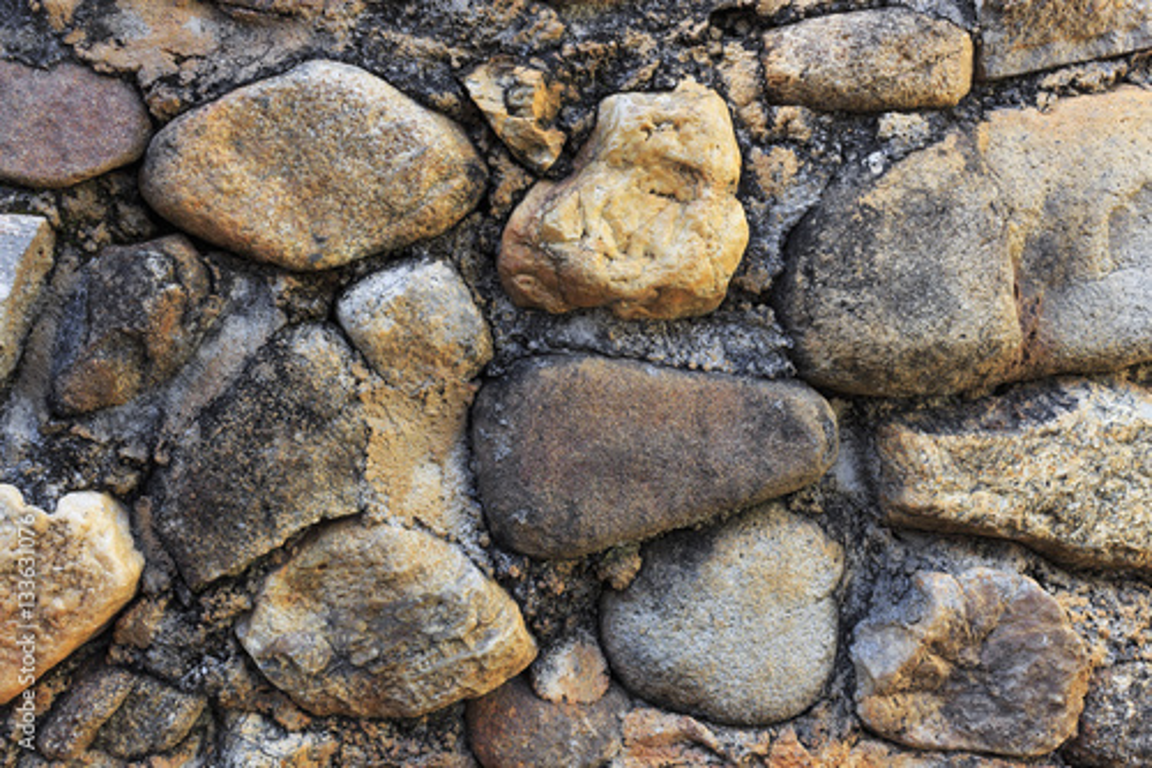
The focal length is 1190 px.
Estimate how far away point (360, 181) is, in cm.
76.6
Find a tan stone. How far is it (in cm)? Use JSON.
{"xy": [312, 171], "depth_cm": 76.1}
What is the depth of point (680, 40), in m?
0.80
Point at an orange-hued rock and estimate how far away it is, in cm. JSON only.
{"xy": [637, 213], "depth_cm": 78.0}
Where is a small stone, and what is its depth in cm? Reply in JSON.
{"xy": [634, 448], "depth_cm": 78.4}
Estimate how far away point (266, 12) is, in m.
0.77
